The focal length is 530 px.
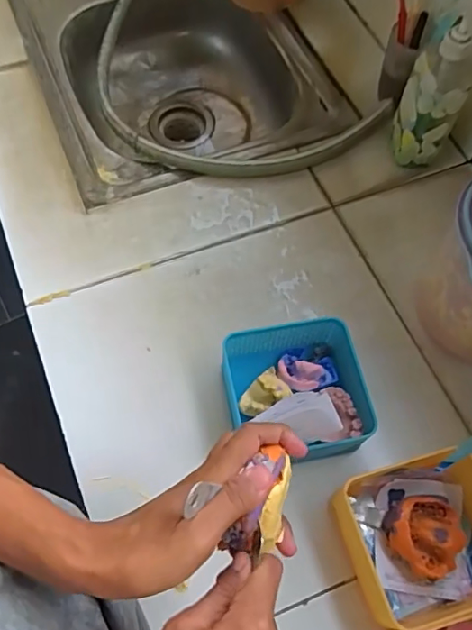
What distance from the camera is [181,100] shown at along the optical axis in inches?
36.91

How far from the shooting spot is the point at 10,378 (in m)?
1.470

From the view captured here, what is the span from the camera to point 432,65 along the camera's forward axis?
65.2 cm

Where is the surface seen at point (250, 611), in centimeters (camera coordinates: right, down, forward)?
(0.8, 16.1, 27.7)

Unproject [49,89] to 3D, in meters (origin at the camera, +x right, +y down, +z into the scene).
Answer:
(-0.265, -0.315, 0.773)

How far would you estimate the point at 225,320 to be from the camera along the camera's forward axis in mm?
621

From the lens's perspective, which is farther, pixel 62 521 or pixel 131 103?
pixel 131 103

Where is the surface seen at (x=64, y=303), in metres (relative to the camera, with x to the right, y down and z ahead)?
(-0.200, -0.011, 0.617)

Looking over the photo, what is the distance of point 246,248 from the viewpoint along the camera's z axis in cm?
66.7

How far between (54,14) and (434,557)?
2.886 feet

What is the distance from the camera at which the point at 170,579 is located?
0.940 ft

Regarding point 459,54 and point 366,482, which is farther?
point 459,54

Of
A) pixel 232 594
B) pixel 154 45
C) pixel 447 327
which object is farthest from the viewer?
pixel 154 45

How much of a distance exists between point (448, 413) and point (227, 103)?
648mm

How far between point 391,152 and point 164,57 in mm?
457

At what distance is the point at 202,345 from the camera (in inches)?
23.87

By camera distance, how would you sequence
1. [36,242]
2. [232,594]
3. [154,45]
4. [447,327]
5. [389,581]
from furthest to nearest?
[154,45], [36,242], [447,327], [389,581], [232,594]

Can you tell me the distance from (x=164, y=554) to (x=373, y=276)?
1.516ft

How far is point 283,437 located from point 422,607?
0.259 metres

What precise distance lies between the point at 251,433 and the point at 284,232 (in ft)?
1.265

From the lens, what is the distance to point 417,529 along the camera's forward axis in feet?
1.582

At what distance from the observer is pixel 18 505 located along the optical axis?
300 millimetres

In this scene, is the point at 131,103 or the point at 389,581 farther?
the point at 131,103
